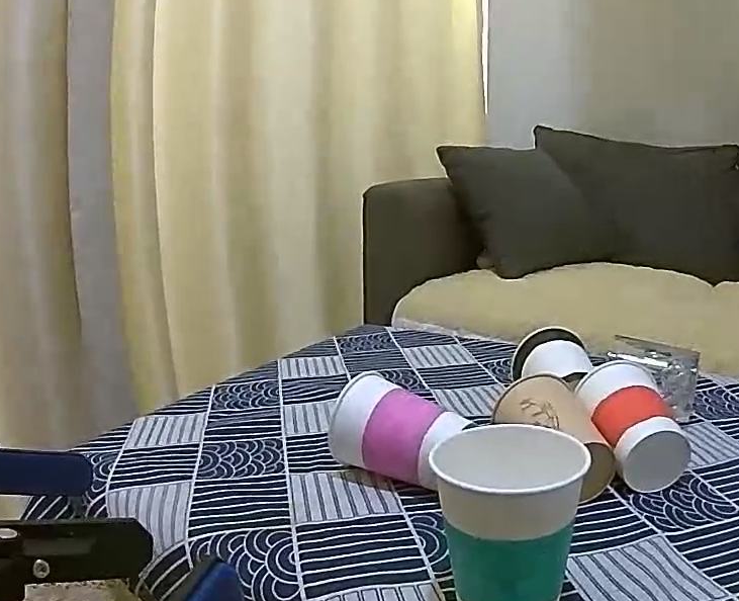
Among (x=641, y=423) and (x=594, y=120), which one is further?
(x=594, y=120)

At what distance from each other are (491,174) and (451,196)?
100mm

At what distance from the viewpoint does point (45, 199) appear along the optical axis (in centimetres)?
85.5

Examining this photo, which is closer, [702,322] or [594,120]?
[702,322]

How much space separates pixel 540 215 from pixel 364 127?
1.676ft

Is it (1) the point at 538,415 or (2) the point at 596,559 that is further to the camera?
(1) the point at 538,415

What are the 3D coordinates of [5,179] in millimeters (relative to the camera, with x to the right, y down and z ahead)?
(-554, -197, 810)

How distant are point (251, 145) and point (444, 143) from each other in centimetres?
74.5

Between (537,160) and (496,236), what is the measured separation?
0.26 meters

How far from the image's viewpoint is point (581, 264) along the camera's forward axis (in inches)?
52.39

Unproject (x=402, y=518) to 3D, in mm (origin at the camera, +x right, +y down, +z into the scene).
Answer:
(20, 142, 389)

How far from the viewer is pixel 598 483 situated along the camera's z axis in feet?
1.27

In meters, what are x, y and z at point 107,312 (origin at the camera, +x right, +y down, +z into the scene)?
(-0.419, 0.006, 0.929)

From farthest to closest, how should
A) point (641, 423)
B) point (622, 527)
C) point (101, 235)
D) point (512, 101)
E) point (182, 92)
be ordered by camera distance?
point (512, 101) > point (182, 92) > point (101, 235) > point (641, 423) > point (622, 527)

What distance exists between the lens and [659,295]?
1.12 meters

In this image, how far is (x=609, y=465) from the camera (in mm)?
385

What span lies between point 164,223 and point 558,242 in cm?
81.8

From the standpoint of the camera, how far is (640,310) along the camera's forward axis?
1032mm

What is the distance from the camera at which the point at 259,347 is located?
1319 millimetres

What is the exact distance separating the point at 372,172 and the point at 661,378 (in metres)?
1.18

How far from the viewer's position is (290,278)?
1.38 metres

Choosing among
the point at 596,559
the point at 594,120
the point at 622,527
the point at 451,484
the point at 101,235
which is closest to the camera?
the point at 451,484

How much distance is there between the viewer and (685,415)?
49.5 cm
